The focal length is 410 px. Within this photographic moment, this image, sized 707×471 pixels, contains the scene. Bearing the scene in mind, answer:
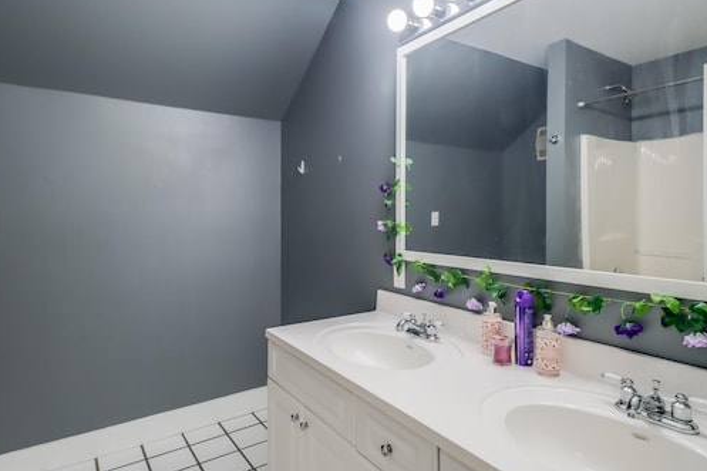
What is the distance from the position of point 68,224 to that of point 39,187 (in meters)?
0.21

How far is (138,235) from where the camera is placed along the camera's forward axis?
230 centimetres

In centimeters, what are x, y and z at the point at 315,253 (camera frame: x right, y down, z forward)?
(-22, 11, 238)

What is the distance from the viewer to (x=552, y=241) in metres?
1.20

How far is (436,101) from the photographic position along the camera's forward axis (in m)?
1.66

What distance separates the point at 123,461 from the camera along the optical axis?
2.12m

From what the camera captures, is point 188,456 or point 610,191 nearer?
point 610,191

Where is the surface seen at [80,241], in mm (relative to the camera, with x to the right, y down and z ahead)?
(-1380, 30, 2157)

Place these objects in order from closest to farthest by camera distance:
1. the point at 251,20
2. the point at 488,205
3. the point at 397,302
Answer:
the point at 488,205 < the point at 397,302 < the point at 251,20

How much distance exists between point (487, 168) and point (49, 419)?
236cm

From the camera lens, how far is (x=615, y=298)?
104 cm

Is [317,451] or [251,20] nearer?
[317,451]

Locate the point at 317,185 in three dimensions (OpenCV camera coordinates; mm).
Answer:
(-195, -280, 2344)

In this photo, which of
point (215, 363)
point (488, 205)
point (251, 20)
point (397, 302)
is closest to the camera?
point (488, 205)

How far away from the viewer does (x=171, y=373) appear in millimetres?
2409

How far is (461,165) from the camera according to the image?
1560 mm

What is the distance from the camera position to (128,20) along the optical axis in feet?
6.29

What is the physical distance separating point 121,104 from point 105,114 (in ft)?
0.31

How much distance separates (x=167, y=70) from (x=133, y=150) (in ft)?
1.51

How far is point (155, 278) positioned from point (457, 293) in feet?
5.62

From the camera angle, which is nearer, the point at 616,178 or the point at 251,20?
the point at 616,178

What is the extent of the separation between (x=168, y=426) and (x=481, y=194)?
214 centimetres

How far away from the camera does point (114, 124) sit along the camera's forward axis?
87.5 inches
